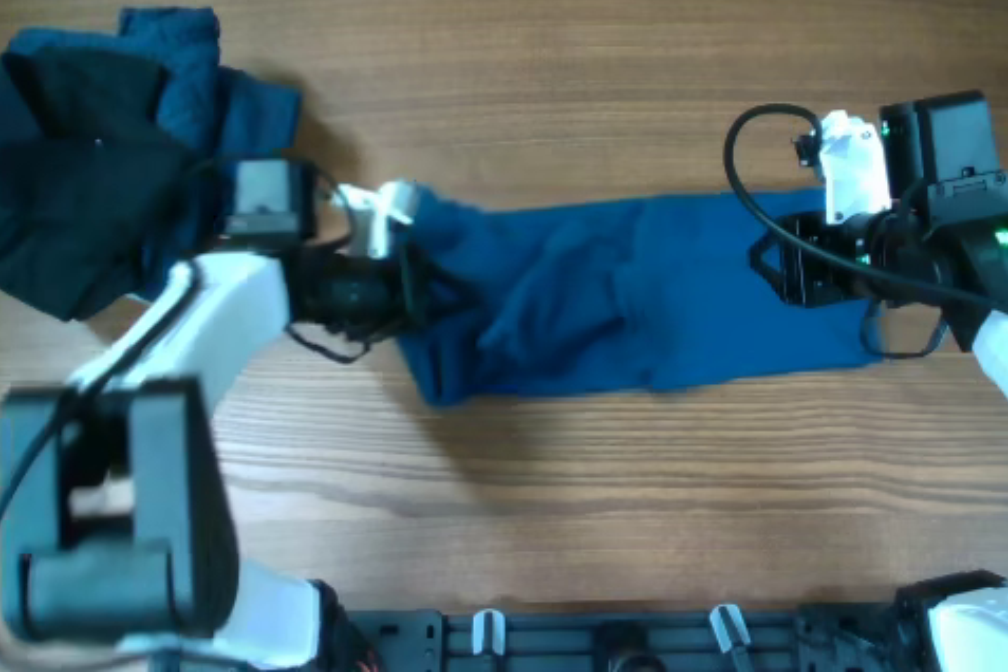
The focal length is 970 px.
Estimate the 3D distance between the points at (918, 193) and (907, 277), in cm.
5.6
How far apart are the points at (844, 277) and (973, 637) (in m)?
0.249
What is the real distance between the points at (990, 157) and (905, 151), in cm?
4.9
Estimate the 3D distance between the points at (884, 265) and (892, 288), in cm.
1.7
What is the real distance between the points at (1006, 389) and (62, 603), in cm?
48.1
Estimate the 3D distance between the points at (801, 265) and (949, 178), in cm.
13.0
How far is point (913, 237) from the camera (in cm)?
60.7
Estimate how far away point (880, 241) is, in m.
0.639
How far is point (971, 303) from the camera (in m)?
0.521
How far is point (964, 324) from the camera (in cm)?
53.3
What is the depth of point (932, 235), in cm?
55.2
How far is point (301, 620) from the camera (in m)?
0.656
